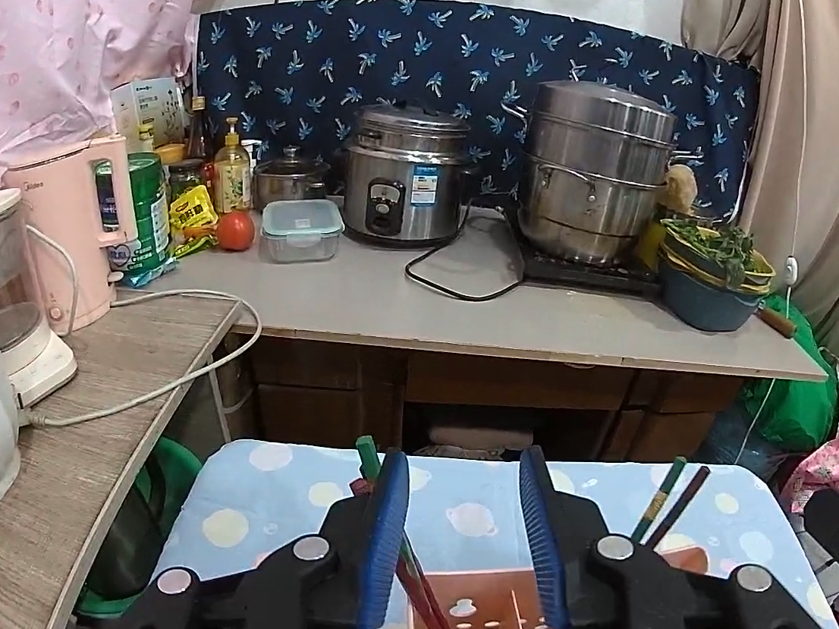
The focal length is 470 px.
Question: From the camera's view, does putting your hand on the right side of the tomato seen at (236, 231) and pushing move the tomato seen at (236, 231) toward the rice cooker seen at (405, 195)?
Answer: No

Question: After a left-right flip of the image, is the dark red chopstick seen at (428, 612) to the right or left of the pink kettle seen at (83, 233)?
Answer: Left

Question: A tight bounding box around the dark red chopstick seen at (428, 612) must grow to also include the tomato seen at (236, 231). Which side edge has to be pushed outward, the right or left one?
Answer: Left

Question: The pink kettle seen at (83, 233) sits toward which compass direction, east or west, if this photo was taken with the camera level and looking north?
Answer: West

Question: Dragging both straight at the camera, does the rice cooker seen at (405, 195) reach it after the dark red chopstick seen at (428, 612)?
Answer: Yes

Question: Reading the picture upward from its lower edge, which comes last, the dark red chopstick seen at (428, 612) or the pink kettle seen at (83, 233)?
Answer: The pink kettle

